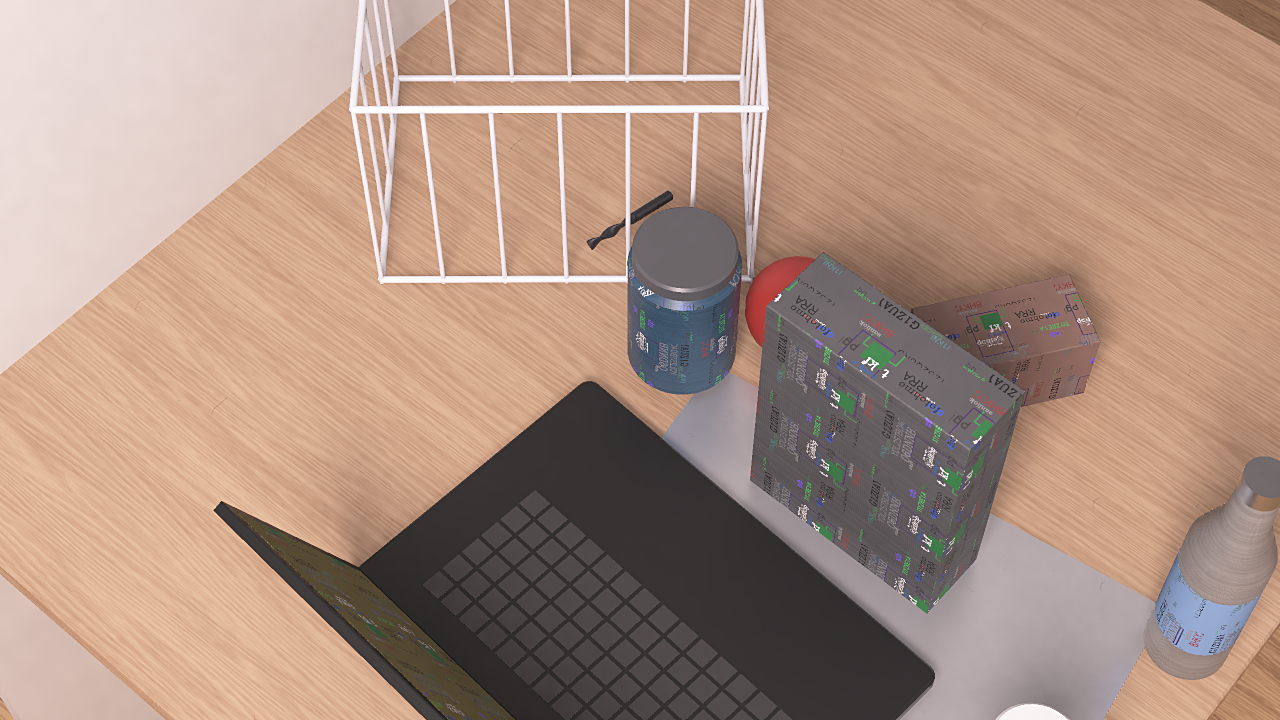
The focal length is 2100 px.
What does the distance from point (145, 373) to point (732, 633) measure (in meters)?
0.503

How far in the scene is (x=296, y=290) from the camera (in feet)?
5.460

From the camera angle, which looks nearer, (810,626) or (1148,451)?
(810,626)

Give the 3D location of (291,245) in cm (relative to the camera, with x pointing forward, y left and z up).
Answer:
(168.9, 28.1, 9.2)

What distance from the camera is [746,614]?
58.71 inches

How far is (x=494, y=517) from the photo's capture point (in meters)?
1.534

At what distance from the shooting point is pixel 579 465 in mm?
1559

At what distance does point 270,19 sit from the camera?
1639 mm

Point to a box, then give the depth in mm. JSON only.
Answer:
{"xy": [879, 430], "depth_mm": 1379}

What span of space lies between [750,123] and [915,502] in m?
0.398

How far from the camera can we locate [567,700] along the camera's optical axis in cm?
145.3

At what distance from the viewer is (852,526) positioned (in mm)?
1497

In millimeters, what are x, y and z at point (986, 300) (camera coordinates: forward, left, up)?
(1574, -260, 45)

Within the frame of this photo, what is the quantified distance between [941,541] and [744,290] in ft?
1.076

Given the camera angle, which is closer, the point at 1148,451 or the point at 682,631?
the point at 682,631

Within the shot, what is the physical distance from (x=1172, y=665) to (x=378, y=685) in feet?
1.829

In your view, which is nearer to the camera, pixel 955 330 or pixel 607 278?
pixel 955 330

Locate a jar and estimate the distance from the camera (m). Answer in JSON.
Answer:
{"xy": [683, 300], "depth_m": 1.503}

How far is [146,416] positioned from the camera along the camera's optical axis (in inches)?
62.93
